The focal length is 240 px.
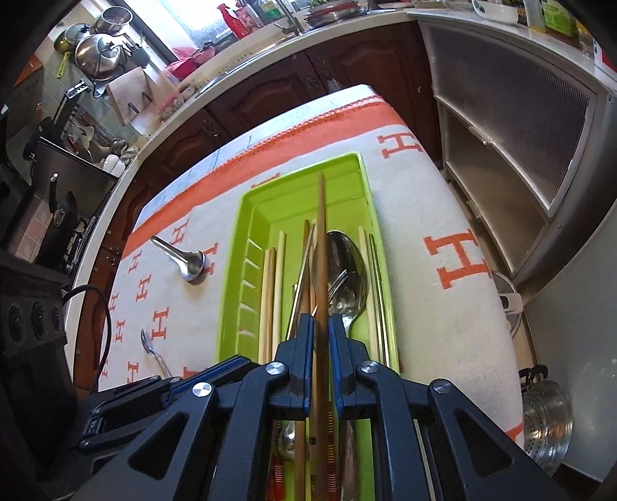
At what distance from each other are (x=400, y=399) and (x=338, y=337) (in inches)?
1.64

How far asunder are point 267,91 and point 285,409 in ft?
3.22

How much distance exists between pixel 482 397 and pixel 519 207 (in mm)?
667

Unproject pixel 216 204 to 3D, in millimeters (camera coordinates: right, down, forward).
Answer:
(-175, -96, 371)

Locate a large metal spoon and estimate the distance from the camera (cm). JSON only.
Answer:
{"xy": [349, 265], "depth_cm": 17.5}

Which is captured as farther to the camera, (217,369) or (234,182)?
(234,182)

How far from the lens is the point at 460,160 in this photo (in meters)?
0.83

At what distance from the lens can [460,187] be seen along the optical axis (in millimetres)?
998

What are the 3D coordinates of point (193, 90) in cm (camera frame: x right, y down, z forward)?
(-82.2, -110.8, 107.9)

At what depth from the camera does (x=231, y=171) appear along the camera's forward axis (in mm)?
411

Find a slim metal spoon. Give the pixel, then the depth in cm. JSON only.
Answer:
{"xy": [148, 345], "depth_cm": 28.9}

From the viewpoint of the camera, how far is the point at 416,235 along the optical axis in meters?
0.20

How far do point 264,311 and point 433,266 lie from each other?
154 mm

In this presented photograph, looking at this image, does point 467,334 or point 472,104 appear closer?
point 467,334

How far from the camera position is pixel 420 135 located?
96.0cm

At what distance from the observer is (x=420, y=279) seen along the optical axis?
179mm

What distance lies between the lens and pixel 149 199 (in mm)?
872

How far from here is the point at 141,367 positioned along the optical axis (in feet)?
0.91

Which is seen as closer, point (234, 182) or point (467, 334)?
point (467, 334)

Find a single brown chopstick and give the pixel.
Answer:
(321,231)
